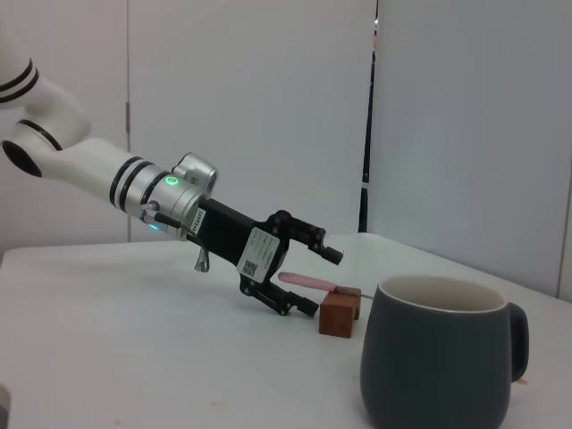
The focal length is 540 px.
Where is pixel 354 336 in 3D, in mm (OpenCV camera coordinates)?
(57, 111, 498)

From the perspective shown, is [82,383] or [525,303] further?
[525,303]

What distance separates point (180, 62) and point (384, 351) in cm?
62.8

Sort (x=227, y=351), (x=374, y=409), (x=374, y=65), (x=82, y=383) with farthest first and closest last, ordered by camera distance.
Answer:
(x=374, y=65) → (x=227, y=351) → (x=82, y=383) → (x=374, y=409)

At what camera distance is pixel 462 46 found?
780mm

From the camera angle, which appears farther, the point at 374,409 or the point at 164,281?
the point at 164,281

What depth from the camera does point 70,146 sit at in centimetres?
57.6

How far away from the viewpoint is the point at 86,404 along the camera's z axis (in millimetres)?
359

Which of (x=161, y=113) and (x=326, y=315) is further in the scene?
(x=161, y=113)

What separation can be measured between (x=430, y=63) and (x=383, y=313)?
0.611 meters

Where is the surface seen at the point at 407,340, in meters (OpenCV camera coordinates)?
(0.067, 0.073, 0.316)

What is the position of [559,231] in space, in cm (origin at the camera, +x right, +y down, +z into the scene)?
(31.9, 1.8, 65.4)

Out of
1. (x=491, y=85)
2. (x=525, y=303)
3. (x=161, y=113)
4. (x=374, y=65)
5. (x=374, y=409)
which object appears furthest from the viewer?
(x=374, y=65)

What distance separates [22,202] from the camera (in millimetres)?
784

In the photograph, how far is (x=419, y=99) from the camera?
86.8 cm

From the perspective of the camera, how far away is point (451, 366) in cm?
30.9

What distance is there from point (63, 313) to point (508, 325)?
400mm

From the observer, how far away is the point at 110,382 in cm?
38.8

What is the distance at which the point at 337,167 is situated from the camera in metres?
0.965

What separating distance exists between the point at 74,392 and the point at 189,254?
411mm

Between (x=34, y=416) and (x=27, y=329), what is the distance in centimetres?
15.4

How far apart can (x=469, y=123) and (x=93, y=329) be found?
56.7 cm

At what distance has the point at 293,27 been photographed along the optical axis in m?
0.879
